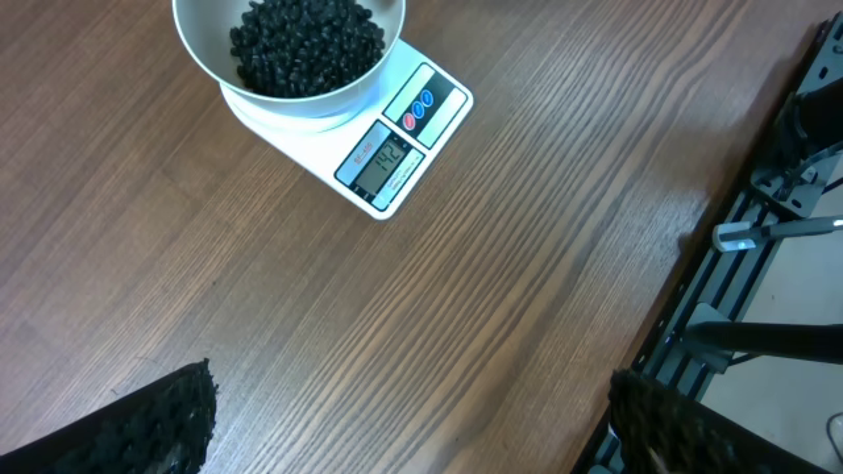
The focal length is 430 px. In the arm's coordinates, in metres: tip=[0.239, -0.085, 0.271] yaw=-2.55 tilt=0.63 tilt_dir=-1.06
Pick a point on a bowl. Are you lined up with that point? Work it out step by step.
Bowl: pixel (208, 46)
Going straight down, the gripper lands at: (401, 330)
Gap right in the picture ≈ -0.153 m
Gap up in the picture ≈ 0.216 m
Picture right, in the arm's axes = (cos(yaw), sin(yaw)) = (cos(-2.55), sin(-2.55)) = (-0.830, -0.558)
Picture up, in the arm's axes = (-sin(yaw), cos(yaw)) = (0.558, -0.830)
Move = gap right × picture right + gap up × picture up = -0.153 × (-0.830, -0.558) + 0.216 × (0.558, -0.830) = (0.248, -0.094) m
Goal = tip + move = (0.239, -0.085) + (0.248, -0.094) = (0.487, -0.179) m
Length of the move = √(0.248² + (-0.094)²) = 0.265 m
Lined up (within 0.02 m)? 0.265 ≥ 0.02, so no
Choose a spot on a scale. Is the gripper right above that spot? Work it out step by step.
Scale: pixel (370, 146)
Going straight down, the gripper lands at: (401, 330)
Gap right in the picture ≈ -0.030 m
Gap up in the picture ≈ 0.161 m
Picture right, in the arm's axes = (cos(yaw), sin(yaw)) = (cos(-2.55), sin(-2.55)) = (-0.830, -0.558)
Picture up, in the arm's axes = (-sin(yaw), cos(yaw)) = (0.558, -0.830)
Move = gap right × picture right + gap up × picture up = -0.030 × (-0.830, -0.558) + 0.161 × (0.558, -0.830) = (0.115, -0.117) m
Goal = tip + move = (0.239, -0.085) + (0.115, -0.117) = (0.354, -0.202) m
Length of the move = √(0.115² + (-0.117)²) = 0.164 m
Lined up (within 0.02 m)? 0.164 ≥ 0.02, so no
